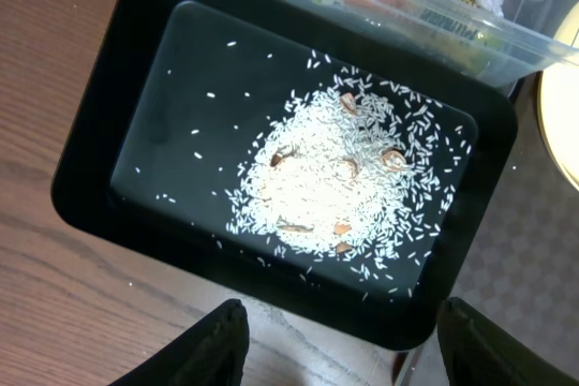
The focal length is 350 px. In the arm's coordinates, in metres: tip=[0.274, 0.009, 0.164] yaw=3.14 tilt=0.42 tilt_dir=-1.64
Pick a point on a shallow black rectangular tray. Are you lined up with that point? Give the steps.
Shallow black rectangular tray: pixel (150, 229)
Going straight down, the gripper lands at: (332, 230)
Offset right in the picture ≈ -0.137 m
Offset up in the picture ≈ 0.000 m
Picture right, in the arm's axes = (cos(yaw), sin(yaw)) = (cos(3.14), sin(3.14)) = (-1.000, 0.002)
Picture up, in the arm's axes = (-sin(yaw), cos(yaw)) = (-0.002, -1.000)
Move = offset right · picture right + offset up · picture up = -0.137 · (-1.000, 0.002) + 0.000 · (-0.002, -1.000) = (0.137, 0.000) m
New position = tip + move = (0.274, 0.009) + (0.137, 0.000) = (0.411, 0.009) m
Length of the move = √(0.137² + 0.000²) = 0.137 m
Lined up (within 0.02 m)? 0.137 ≥ 0.02, so no
